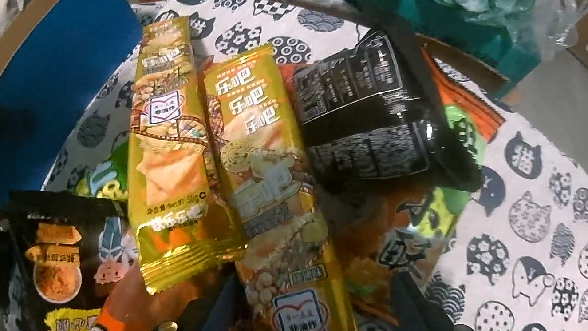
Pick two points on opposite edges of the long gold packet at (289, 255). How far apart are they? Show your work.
Real size ≈ 4.0 cm
Edges: (238, 270), (332, 244)
Size in the image = √((332 − 238)² + (270 − 244)²) = 98 px
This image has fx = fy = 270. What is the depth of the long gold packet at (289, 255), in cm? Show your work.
Distance = focal length × real size / size in the image = 270 × 4.0 / 98 = 11.0 cm
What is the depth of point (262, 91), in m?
0.126
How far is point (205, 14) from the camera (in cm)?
20.2
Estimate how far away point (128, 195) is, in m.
0.095
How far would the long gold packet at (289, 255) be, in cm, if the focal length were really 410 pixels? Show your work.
Distance = focal length × real size / size in the image = 410 × 4.0 / 98 = 16.7 cm
